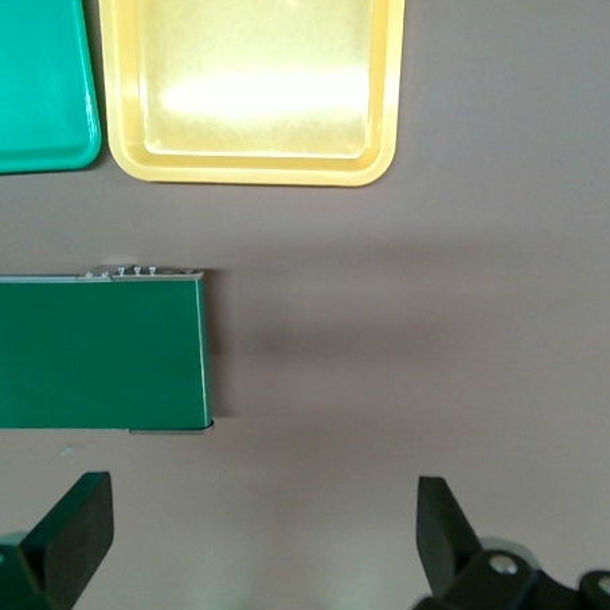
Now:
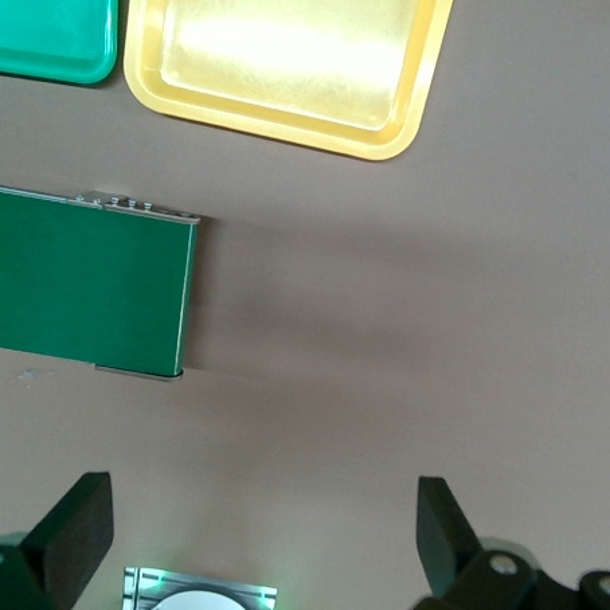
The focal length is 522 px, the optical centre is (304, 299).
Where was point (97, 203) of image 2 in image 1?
[105, 276]
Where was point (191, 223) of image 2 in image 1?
[196, 278]
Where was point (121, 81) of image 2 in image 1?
[109, 159]
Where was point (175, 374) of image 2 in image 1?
[206, 425]
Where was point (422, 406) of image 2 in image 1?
[456, 415]
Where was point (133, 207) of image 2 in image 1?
[139, 273]
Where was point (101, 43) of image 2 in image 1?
[86, 128]
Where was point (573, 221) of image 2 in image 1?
[567, 205]
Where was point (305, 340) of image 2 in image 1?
[328, 370]
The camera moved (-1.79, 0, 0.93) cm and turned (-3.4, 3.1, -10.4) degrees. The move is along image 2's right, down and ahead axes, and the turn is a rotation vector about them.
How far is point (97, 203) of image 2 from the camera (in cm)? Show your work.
Same point in image 1: (105, 276)
Lens distortion: small
With the camera's turn undone = (105, 276) rotated by (3.4, -3.1, 10.4) degrees = (81, 205)
Shift in x = 81 - 97 = -16 px
Pixels from centre = 81 - 304 = -223 px
Depth = (focal length * move right - pixels from centre * move ahead) / shift = (522 * (-1.79) - (-223) * 0.93) / (-16) = (-934.38 - (-207.39)) / (-16) = -726.99 / (-16) = 45.4 cm
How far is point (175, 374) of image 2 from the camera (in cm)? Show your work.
Same point in image 1: (206, 425)
Lens distortion: small
With the camera's turn undone = (206, 425) rotated by (3.4, -3.1, 10.4) degrees = (159, 372)
Shift in x = 159 - 175 = -16 px
Pixels from centre = 159 - 304 = -145 px
Depth = (focal length * move right - pixels from centre * move ahead) / shift = (522 * (-1.79) - (-145) * 0.93) / (-16) = (-934.38 - (-134.85)) / (-16) = -799.53 / (-16) = 50.0 cm
